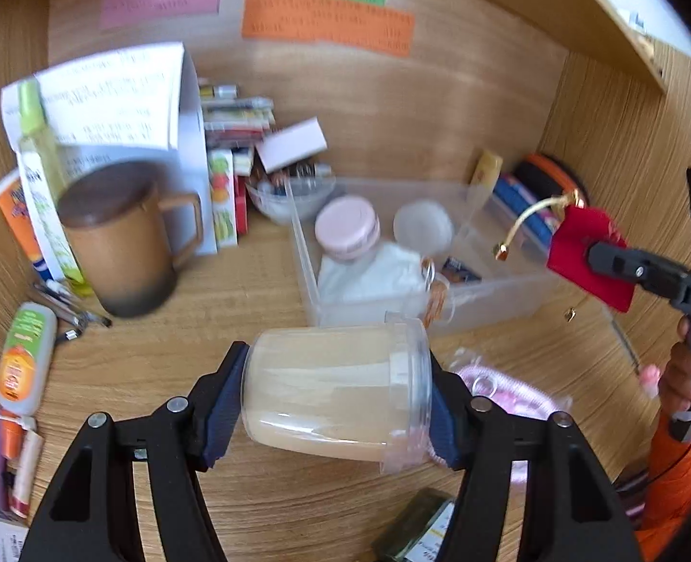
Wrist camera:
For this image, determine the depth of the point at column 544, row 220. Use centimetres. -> 36.3 cm
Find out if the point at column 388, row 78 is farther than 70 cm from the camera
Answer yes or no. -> no
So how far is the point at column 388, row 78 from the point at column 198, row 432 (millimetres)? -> 408 mm
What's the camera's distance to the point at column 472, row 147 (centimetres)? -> 42.7 cm
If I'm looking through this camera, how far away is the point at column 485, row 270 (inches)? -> 13.8 in
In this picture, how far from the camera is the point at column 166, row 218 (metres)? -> 0.228 m
